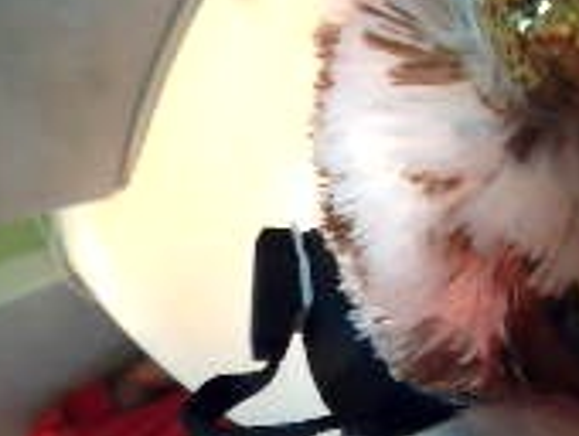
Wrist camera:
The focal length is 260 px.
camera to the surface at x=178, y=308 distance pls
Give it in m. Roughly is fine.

0.18 meters

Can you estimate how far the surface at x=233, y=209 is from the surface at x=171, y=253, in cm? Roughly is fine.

7 centimeters

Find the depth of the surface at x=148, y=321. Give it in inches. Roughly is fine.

9 inches

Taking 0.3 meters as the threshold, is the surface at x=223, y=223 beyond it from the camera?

no

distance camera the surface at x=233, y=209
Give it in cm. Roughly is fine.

13 centimeters

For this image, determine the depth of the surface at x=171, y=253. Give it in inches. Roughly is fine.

7 inches

